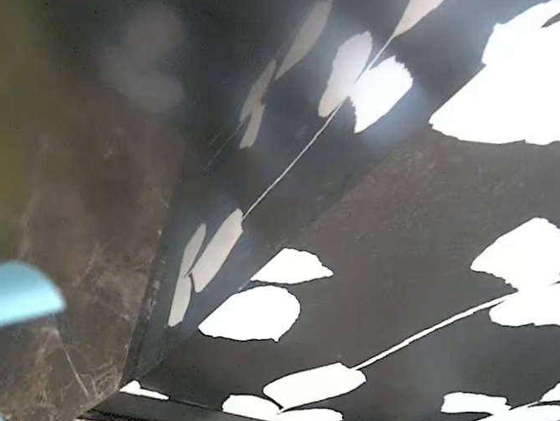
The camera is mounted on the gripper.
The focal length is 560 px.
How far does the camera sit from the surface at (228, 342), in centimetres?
48 cm
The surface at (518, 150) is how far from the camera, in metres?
0.36 m
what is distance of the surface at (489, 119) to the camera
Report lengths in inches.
13 in
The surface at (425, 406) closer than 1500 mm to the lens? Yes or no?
Yes
